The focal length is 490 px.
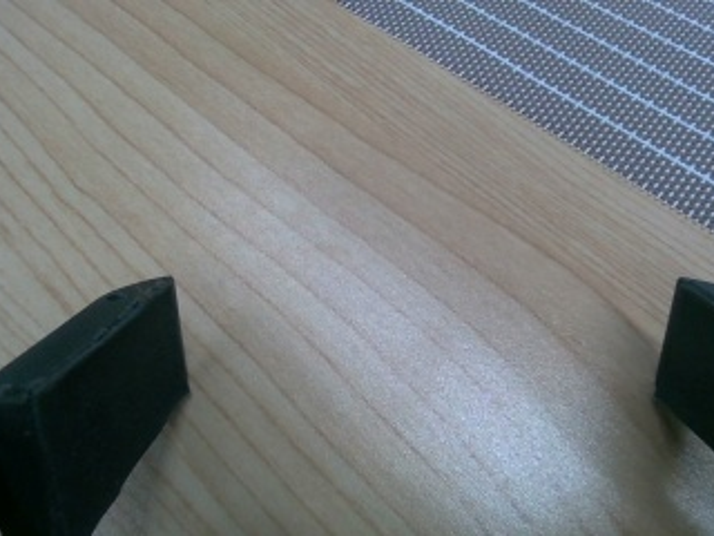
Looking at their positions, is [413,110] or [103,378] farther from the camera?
[413,110]

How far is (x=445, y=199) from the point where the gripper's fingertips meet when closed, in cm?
2.4

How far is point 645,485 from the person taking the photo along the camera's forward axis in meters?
0.085

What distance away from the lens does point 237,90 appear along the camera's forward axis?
132mm

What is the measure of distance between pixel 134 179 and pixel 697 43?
0.158m

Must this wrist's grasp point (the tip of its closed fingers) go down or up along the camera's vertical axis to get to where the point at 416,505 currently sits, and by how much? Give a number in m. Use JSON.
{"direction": "down", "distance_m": 0.036}

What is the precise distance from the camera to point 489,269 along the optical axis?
0.105m

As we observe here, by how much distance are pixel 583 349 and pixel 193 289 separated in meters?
0.083

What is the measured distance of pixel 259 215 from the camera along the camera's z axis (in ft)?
0.373

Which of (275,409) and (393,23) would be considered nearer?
(275,409)

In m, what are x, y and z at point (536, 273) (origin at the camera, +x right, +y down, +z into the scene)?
(0.039, 0.001, 0.105)

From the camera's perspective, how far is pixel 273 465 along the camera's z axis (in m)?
0.089

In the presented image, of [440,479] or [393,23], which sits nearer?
[440,479]

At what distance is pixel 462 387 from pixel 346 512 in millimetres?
31

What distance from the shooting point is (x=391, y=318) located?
0.101 meters

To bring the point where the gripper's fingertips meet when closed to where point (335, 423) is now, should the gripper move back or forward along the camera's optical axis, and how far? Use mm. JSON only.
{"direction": "back", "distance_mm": 20}

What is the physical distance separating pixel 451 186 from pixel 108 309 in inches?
3.06

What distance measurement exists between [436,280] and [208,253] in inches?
2.00

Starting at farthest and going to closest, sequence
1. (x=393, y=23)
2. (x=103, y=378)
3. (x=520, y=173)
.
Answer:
(x=393, y=23), (x=520, y=173), (x=103, y=378)

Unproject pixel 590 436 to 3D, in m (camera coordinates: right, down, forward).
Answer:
(0.044, 0.032, 0.089)

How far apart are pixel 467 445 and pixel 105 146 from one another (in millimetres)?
111

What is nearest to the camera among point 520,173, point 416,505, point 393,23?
point 416,505

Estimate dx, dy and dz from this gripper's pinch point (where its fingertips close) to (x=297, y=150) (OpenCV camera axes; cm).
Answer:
(-2.8, -3.6, 1.0)

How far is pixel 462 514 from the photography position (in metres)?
0.085

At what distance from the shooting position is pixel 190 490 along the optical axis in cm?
8.8

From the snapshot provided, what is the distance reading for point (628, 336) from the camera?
9.8 centimetres

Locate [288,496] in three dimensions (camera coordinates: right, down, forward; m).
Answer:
(-0.012, 0.041, 0.087)
